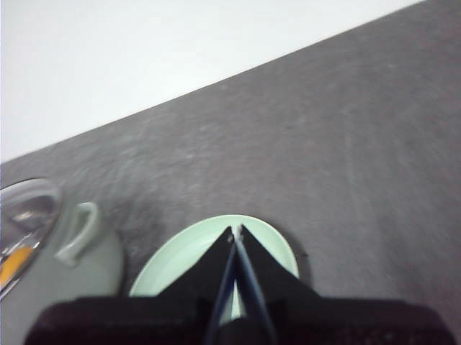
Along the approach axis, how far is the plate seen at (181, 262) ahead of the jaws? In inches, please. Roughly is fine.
approx. 9 inches

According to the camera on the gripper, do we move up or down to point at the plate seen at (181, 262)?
down

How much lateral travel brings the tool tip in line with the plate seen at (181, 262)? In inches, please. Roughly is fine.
3 inches left

